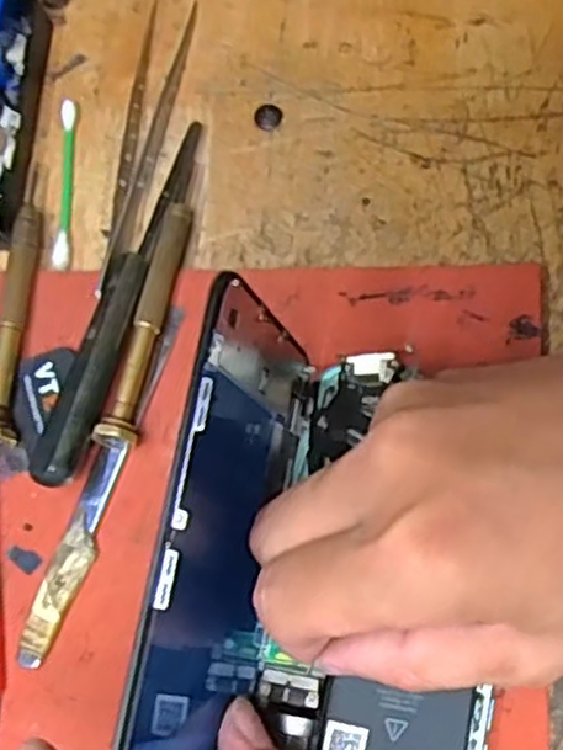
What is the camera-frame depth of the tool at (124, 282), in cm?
29.0
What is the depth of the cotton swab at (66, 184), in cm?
31.5
